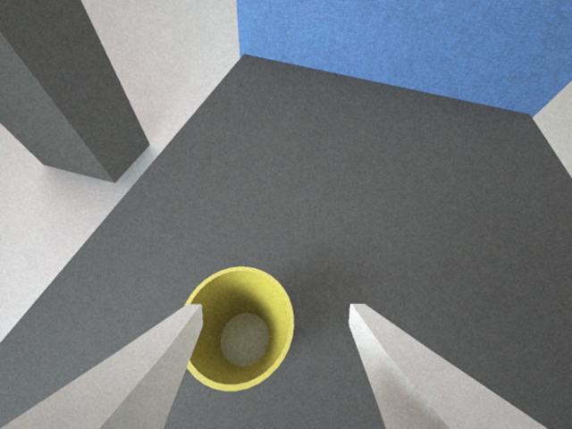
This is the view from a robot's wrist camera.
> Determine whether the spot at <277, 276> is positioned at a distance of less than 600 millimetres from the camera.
Yes.
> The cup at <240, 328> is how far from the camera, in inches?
The cup at <240, 328> sits about 9 inches away.
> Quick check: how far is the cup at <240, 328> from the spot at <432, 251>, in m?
Approximately 0.27 metres.
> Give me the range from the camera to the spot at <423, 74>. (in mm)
The spot at <423, 74> sits about 549 millimetres away.
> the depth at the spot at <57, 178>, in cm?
120 centimetres.
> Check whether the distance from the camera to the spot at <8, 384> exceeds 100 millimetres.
Yes.
